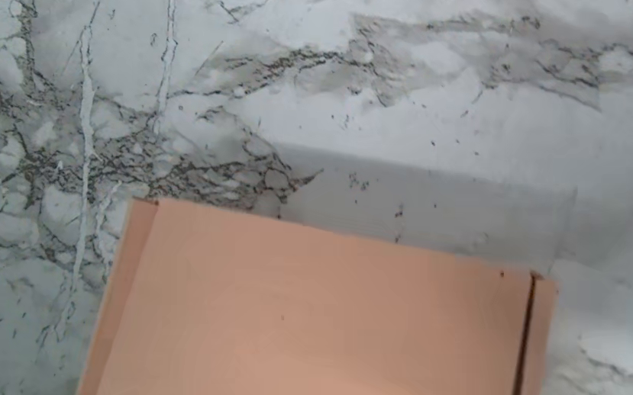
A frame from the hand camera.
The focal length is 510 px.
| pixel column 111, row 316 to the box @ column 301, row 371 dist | 7.7 centimetres |
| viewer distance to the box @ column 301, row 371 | 16.7 centimetres |
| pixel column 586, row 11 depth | 19.5 centimetres |
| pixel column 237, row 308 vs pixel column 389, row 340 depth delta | 2.4 centimetres |
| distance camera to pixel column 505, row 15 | 21.0 centimetres |
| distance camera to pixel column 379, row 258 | 16.6 centimetres |
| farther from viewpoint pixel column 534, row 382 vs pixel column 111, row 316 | pixel column 111, row 316 |
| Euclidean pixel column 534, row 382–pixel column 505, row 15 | 14.3 centimetres |
